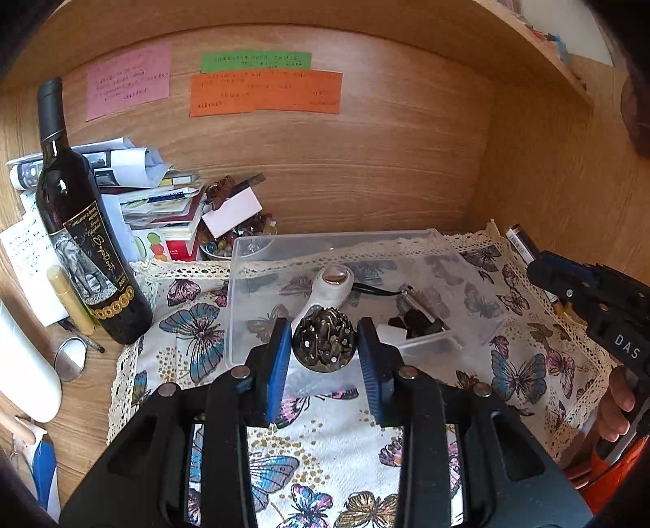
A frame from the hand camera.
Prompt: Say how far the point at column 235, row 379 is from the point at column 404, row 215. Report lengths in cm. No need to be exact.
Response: 44 cm

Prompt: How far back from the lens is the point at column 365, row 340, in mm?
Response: 102 mm

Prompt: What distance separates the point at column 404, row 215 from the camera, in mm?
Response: 456 mm

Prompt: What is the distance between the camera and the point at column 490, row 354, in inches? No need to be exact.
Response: 10 in

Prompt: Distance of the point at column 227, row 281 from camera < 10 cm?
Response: nope

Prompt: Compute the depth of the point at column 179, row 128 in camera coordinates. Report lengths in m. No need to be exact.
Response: 0.26 m

